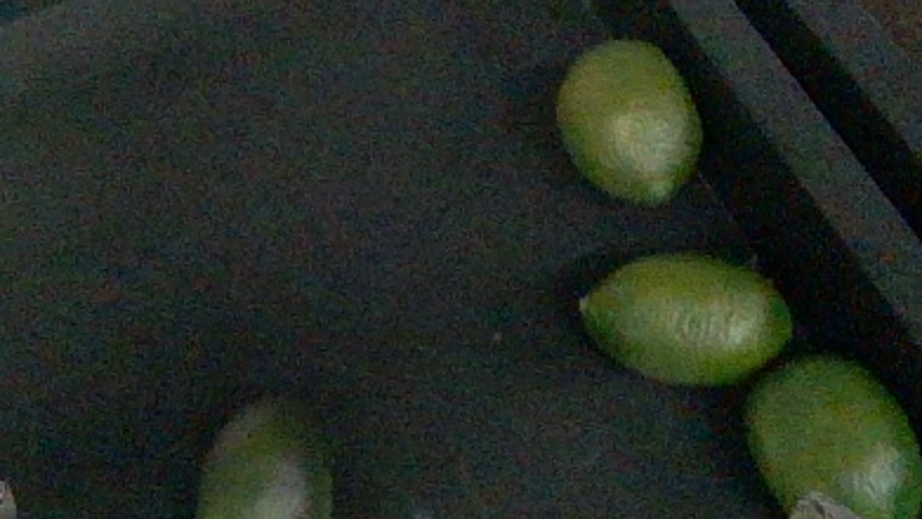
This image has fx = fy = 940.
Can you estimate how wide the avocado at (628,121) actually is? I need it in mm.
62

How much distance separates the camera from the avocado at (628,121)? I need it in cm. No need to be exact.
43

